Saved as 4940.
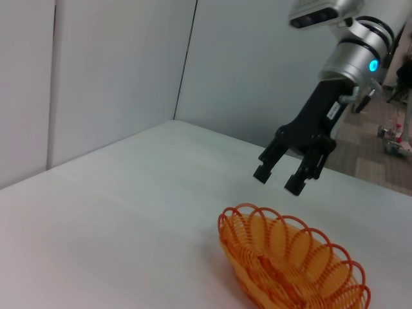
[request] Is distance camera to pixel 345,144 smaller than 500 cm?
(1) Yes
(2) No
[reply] 1
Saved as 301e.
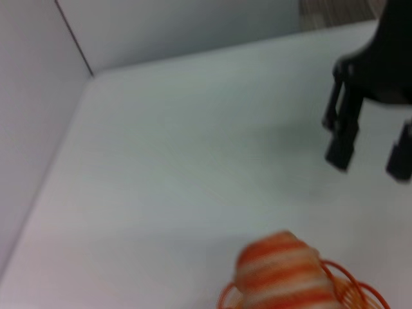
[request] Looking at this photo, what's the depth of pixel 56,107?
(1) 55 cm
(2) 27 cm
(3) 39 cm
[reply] 1
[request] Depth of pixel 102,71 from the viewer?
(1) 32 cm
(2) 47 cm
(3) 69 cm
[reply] 3
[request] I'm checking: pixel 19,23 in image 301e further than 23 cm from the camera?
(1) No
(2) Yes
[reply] 2
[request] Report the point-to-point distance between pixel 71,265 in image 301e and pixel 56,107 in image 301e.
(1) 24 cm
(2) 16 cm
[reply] 1
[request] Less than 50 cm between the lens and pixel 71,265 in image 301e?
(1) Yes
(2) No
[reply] 1
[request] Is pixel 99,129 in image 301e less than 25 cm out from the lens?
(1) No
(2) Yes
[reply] 1
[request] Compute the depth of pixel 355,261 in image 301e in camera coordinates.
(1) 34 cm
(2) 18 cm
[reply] 1
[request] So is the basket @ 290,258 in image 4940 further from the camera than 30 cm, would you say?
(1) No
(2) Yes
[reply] 2
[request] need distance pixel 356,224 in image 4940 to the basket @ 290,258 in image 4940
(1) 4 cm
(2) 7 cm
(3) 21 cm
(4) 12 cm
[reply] 3
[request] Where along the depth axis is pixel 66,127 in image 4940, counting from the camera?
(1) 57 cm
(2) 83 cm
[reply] 1
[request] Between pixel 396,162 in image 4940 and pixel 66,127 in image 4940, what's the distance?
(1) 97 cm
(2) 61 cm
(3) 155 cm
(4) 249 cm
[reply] 4
